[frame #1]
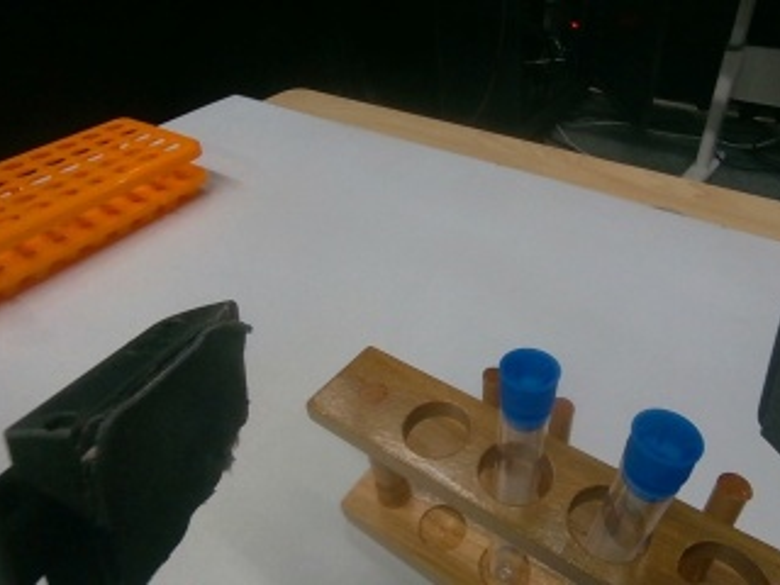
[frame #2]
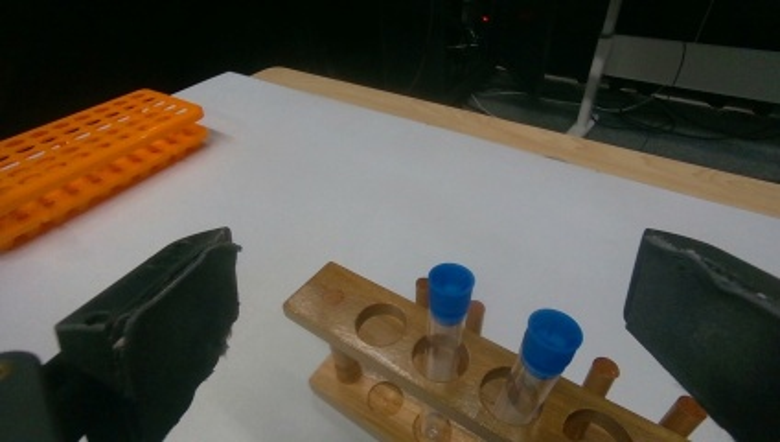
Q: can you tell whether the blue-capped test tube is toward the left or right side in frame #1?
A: right
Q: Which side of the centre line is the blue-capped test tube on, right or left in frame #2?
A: right
